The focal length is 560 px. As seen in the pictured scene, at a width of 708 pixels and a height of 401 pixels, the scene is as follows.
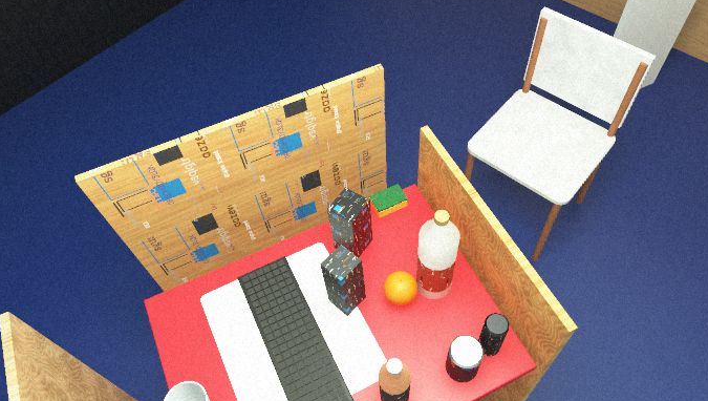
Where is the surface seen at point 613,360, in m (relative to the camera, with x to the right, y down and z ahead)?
(0.988, 0.611, 2.086)

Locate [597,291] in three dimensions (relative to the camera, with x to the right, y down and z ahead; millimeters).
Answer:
(999, 373, 2249)

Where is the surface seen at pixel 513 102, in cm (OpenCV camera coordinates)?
(64.8, -39.9, 224.5)

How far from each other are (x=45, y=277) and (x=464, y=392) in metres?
1.995

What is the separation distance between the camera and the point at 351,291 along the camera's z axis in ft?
4.192

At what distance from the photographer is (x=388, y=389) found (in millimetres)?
1105

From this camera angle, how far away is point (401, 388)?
3.616 feet

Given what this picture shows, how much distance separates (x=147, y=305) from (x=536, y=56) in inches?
63.74

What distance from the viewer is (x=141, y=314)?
2.328 meters

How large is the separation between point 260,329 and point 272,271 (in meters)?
0.153

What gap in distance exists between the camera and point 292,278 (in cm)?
140.3

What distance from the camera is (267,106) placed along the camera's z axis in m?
1.406

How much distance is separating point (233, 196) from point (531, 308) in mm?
859

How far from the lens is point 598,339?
2136mm

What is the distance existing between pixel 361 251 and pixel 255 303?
0.293 m

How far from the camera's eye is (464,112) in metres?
2.845

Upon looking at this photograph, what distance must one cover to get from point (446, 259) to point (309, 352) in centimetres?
38.5

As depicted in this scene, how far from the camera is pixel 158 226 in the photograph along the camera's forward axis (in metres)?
1.544
